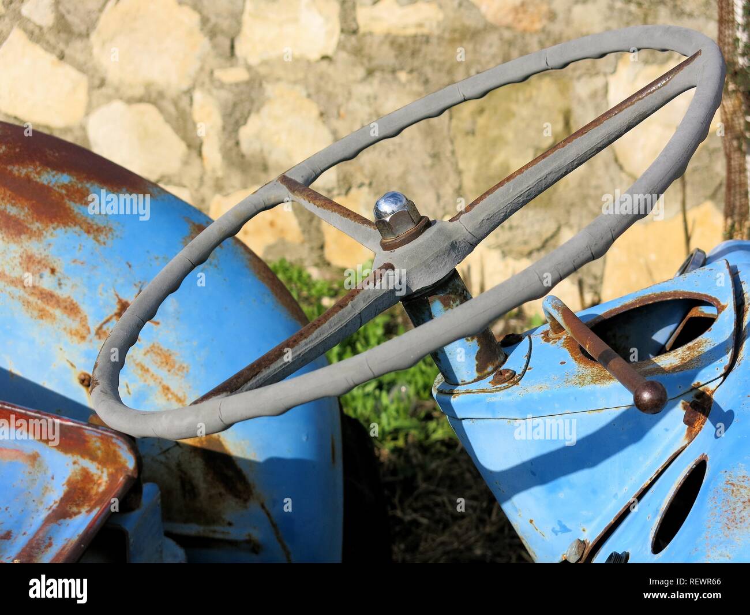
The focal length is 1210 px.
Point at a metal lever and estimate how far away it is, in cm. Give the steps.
Pixel: (606, 357)
Opposite edges: (544, 301), (663, 407)
Size in pixels = √((663 − 544)² + (407 − 301)²) = 159 px
True size ≈ 9.2 cm
Distance = focal length × true size ÷ size in pixels = 1210 × 9.2 ÷ 159 = 70.0 cm
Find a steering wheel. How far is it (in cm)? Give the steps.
Pixel: (427, 242)
Opposite edges: (107, 422), (724, 66)
Size in pixels = √((724 − 107)² + (422 − 66)²) = 712 px
True size ≈ 41.3 cm
Distance = focal length × true size ÷ size in pixels = 1210 × 41.3 ÷ 712 = 70.2 cm
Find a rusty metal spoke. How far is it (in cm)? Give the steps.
Pixel: (572, 152)
Opposite edges: (467, 227), (698, 55)
Size in pixels = √((698 − 467)² + (227 − 55)²) = 288 px
True size ≈ 17.1 cm
Distance = focal length × true size ÷ size in pixels = 1210 × 17.1 ÷ 288 = 71.8 cm
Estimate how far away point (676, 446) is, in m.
0.722
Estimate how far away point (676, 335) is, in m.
0.817
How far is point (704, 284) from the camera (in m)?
0.775
